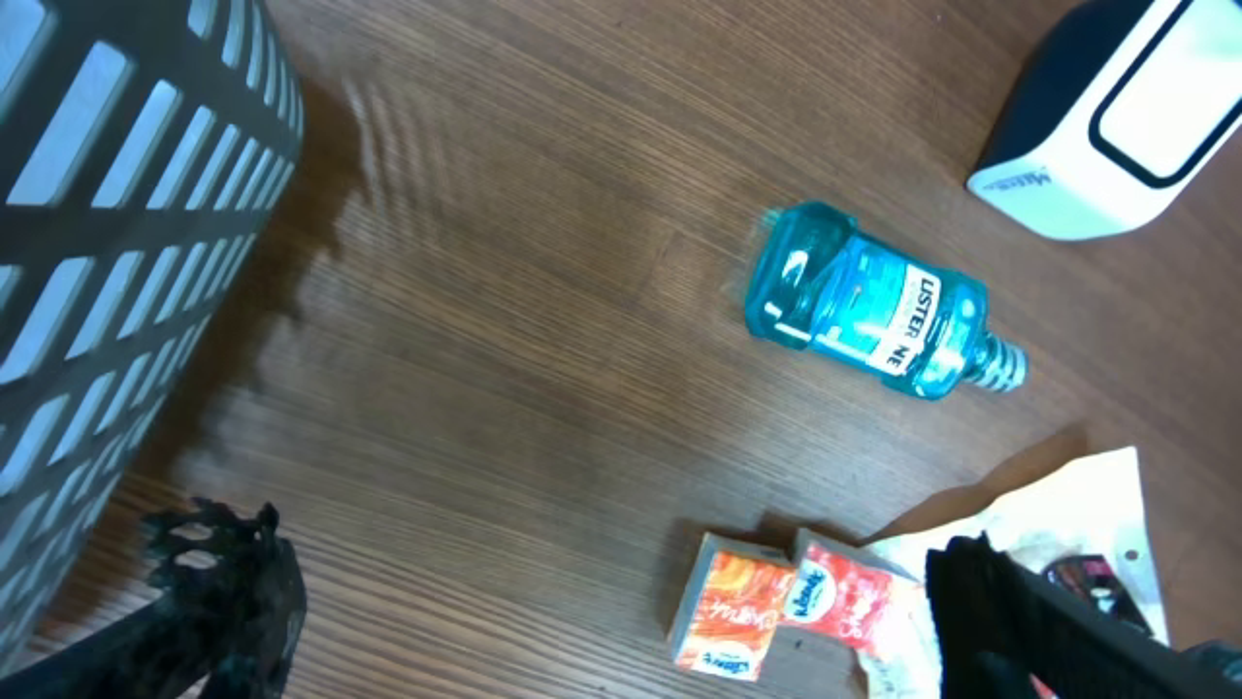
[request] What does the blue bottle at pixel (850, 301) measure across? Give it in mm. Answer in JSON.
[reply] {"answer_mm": 63}
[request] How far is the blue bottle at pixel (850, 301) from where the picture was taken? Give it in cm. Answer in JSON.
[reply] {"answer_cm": 32.6}
